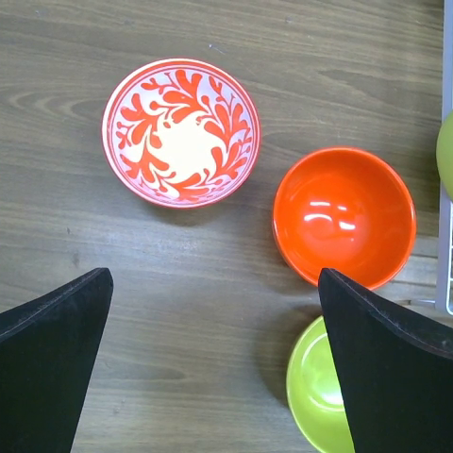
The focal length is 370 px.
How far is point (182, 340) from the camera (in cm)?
30.3
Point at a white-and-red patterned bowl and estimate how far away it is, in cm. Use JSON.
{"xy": [180, 132], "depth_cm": 31.2}
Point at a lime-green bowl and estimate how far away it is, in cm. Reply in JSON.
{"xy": [317, 392], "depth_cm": 30.5}
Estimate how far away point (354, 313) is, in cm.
10.9
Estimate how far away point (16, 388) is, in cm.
8.4
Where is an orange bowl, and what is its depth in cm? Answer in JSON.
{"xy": [343, 215], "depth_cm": 30.7}
